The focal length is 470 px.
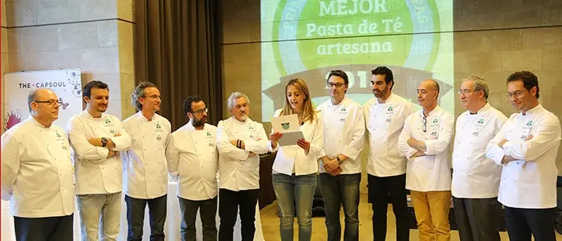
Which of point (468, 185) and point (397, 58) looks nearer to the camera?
point (468, 185)

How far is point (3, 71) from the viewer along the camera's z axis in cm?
517

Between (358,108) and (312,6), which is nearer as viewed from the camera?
(358,108)

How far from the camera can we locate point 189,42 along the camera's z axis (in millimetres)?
6336

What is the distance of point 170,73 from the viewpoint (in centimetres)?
576

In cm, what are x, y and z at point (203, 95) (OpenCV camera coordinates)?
(-109, -35, 655)

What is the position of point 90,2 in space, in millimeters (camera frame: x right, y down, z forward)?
(-2040, -1267, 5004)

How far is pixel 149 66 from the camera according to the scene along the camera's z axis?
5457 millimetres

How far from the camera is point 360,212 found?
225 inches

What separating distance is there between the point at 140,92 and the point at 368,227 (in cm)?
281

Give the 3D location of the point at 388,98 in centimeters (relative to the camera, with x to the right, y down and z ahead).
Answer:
(81, -17, 353)

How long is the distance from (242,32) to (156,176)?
4.10 metres

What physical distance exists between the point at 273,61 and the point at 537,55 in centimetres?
355

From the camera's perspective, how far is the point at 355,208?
3.45 meters

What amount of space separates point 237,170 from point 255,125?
14.8 inches

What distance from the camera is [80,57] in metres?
5.09

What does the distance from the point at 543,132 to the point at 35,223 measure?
9.63ft

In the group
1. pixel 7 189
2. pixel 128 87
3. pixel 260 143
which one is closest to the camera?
pixel 7 189

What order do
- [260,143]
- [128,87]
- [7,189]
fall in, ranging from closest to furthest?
[7,189] → [260,143] → [128,87]

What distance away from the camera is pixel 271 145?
329 centimetres

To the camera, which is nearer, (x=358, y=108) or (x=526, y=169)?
(x=526, y=169)

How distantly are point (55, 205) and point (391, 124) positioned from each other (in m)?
2.29

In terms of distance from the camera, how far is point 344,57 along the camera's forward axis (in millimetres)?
6668
